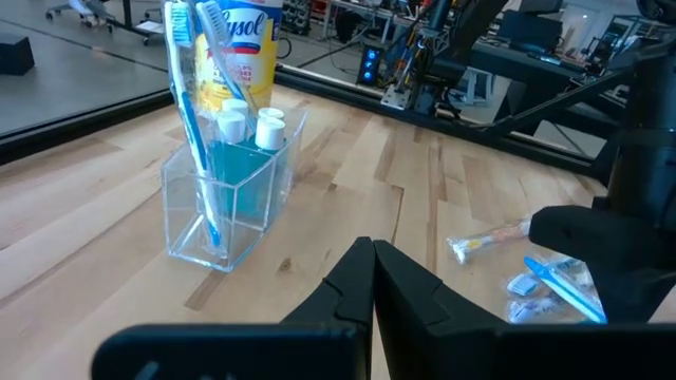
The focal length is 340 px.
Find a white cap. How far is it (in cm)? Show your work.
Position in the image: (270, 126)
Edge pixels: (268, 149), (272, 118)
Size in pixels = sqrt((272 - 268)^2 + (149 - 118)^2) = 31 px
Actual size ≈ 2.6 cm
Depth = focal length * actual size / size in pixels = 340 * 2.6 / 31 = 28.5 cm
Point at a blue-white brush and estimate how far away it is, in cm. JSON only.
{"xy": [172, 24], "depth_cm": 24.1}
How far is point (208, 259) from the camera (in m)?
0.268
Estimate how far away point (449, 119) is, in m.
0.684
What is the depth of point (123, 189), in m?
0.317
